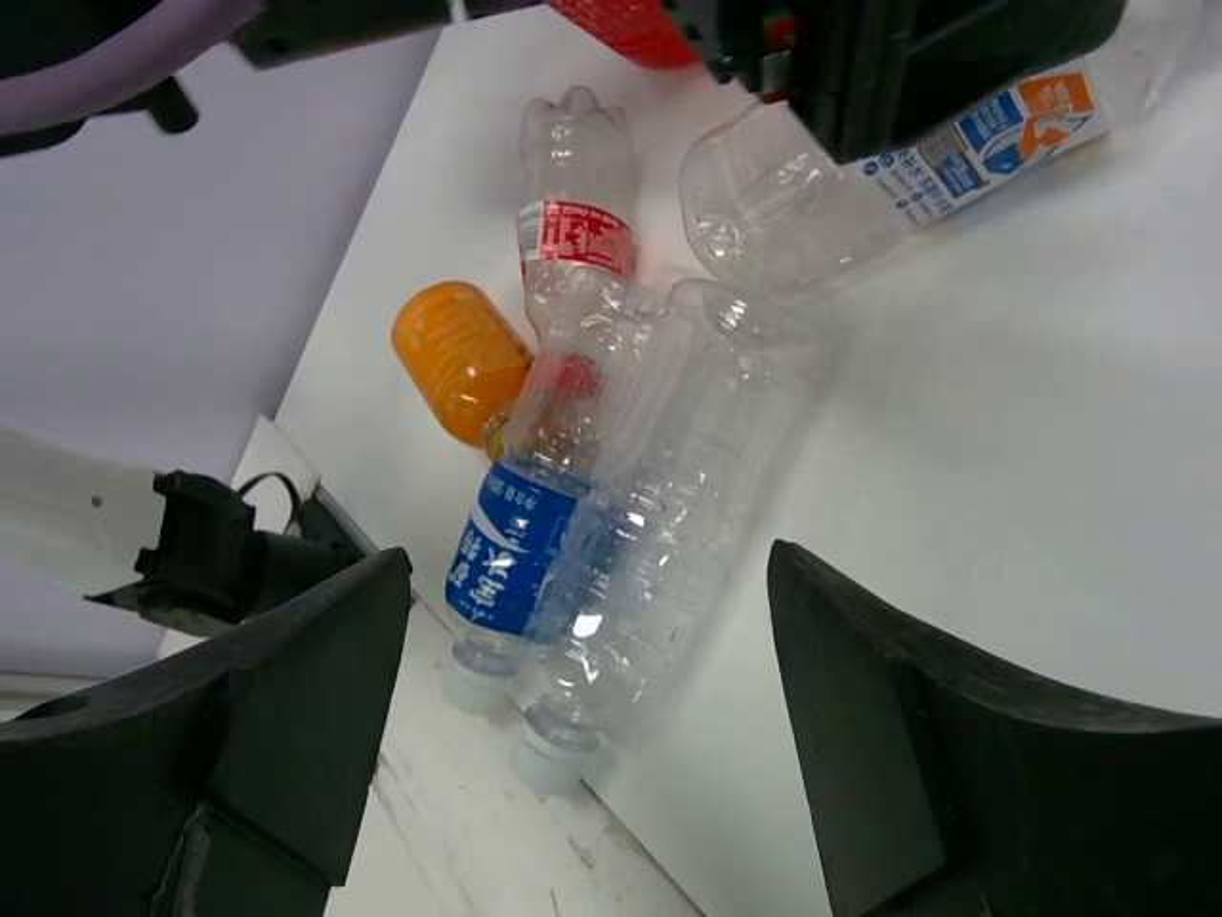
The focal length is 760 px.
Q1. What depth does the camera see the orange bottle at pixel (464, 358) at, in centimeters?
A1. 38.7

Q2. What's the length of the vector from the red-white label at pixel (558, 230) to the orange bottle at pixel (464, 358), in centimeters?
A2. 8.0

